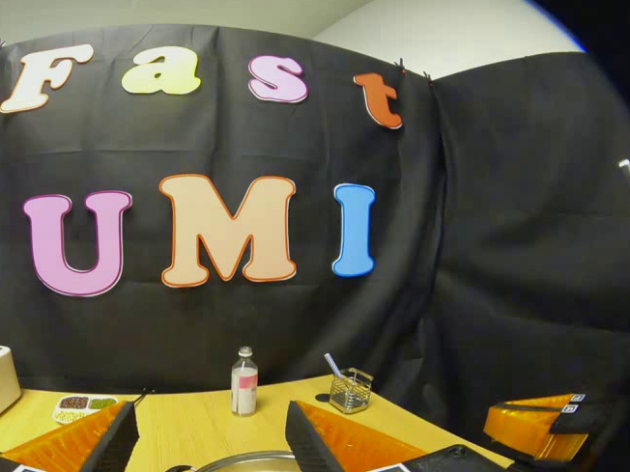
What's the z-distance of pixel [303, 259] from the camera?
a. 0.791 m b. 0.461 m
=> a
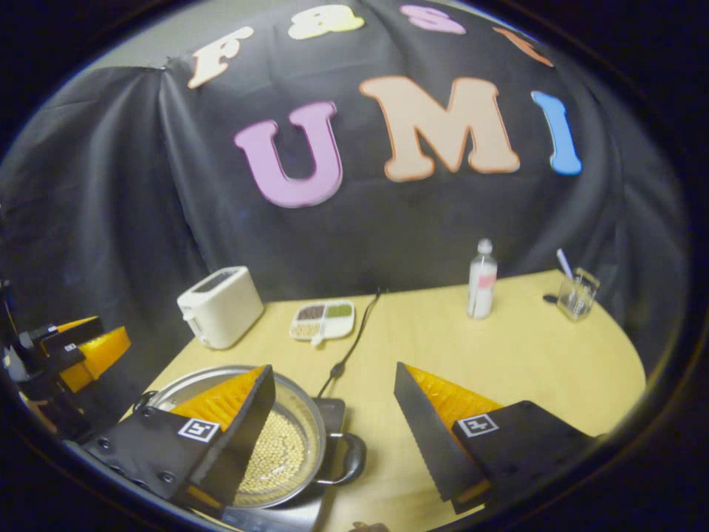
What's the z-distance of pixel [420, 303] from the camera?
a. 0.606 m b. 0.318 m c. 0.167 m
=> a
